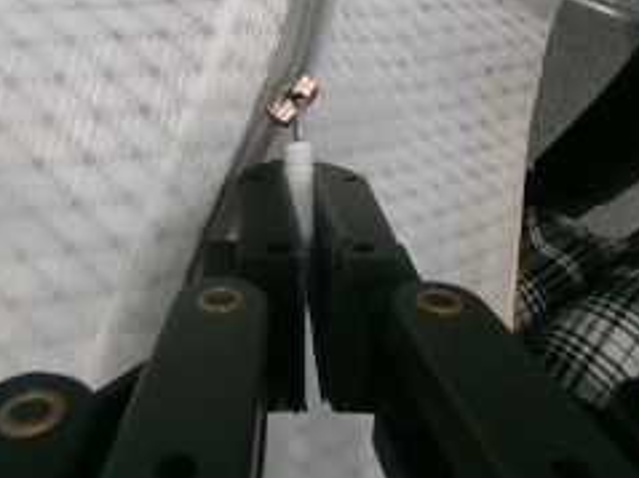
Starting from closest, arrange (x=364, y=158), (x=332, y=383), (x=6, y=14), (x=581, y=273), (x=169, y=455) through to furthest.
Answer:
(x=169, y=455) → (x=332, y=383) → (x=6, y=14) → (x=364, y=158) → (x=581, y=273)

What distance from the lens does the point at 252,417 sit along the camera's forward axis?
0.057m

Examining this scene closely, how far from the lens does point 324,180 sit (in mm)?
110

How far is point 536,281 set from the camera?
0.940 ft

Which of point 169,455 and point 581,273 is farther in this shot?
point 581,273

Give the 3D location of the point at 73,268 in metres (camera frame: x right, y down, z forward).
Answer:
(-0.054, 0.006, 0.122)

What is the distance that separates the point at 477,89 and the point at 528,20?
1.18 inches

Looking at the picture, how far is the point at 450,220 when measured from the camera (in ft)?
0.518

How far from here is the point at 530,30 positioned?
17.8 centimetres

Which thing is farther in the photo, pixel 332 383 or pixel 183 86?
pixel 183 86

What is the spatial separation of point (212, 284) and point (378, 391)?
0.028 metres

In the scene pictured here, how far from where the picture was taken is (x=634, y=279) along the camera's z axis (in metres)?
0.264

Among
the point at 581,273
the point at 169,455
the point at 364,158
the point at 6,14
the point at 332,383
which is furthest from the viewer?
the point at 581,273

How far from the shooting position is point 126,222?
12.9cm

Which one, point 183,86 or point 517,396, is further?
point 183,86

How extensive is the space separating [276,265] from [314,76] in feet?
0.269

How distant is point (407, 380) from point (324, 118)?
94 mm

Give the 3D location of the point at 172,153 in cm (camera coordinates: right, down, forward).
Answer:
(-3.4, -2.0, 13.2)

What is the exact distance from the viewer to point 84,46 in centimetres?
12.9

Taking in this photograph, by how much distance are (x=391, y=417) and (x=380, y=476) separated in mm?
61

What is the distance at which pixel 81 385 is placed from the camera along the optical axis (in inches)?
2.39

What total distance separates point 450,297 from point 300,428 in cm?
6.6

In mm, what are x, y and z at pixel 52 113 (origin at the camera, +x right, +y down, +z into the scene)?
(-61, -29, 126)
